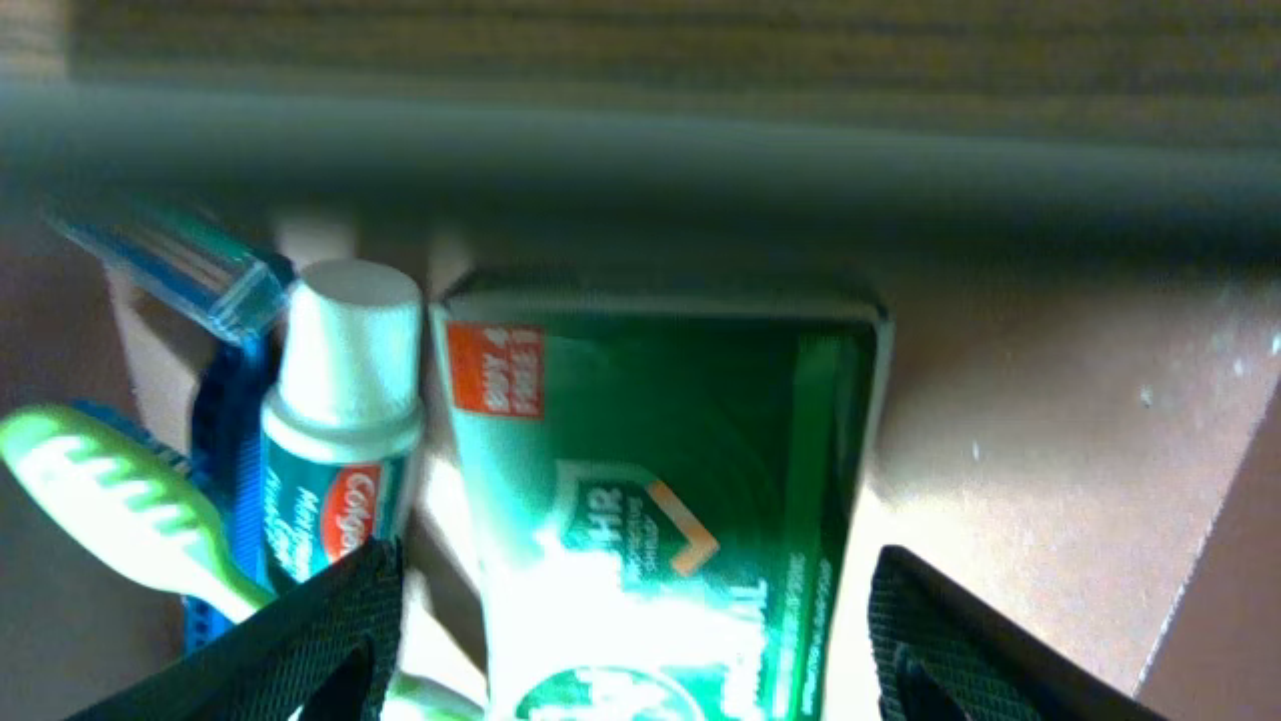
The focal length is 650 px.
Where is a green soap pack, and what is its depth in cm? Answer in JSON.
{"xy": [665, 409], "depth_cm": 7.7}
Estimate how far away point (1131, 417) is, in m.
0.102
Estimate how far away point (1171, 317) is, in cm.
9.6
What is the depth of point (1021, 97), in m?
0.088
